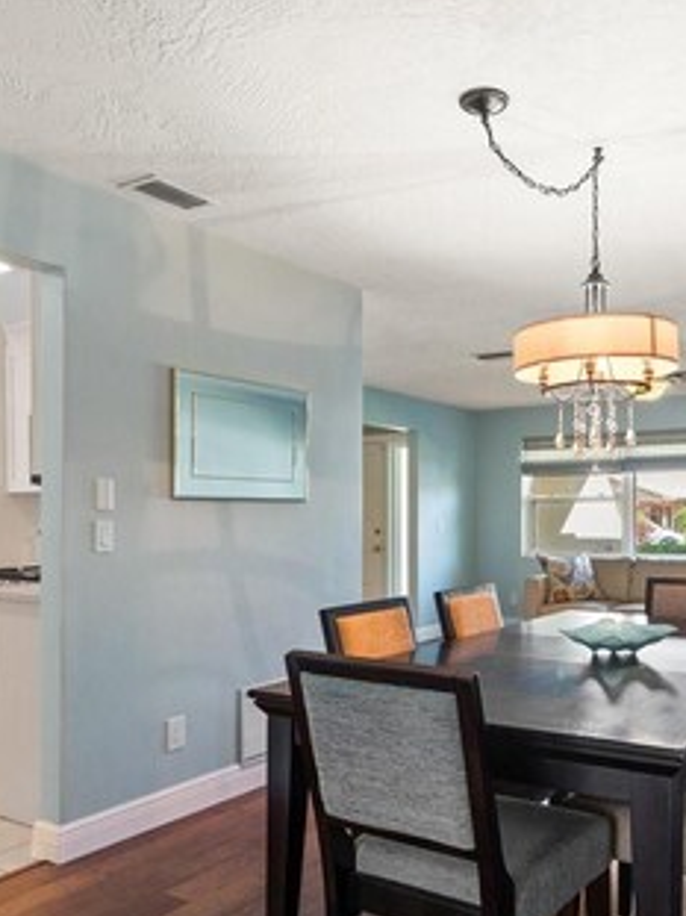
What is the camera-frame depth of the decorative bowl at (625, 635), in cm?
248.5
